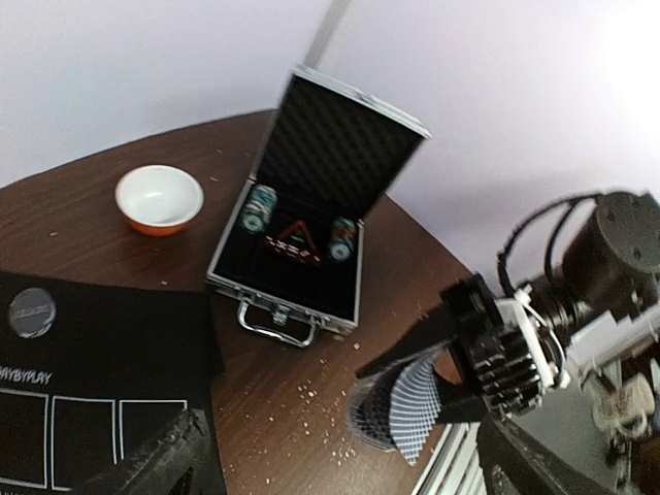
[request] Which is more close to camera, the fanned cards at [407, 407] or the open silver case at [309, 232]?
(A) the fanned cards
(B) the open silver case
[reply] A
[request] Need the closer of the spot at [58, 250] and the spot at [487, 321] to the camera.
(A) the spot at [487, 321]
(B) the spot at [58, 250]
[reply] A
[request] The spot at [268, 245] and the open silver case at [309, 232]: distance?
(A) 5.3 centimeters
(B) 12.9 centimeters
(C) 8.3 centimeters
(D) 20.1 centimeters
[reply] C
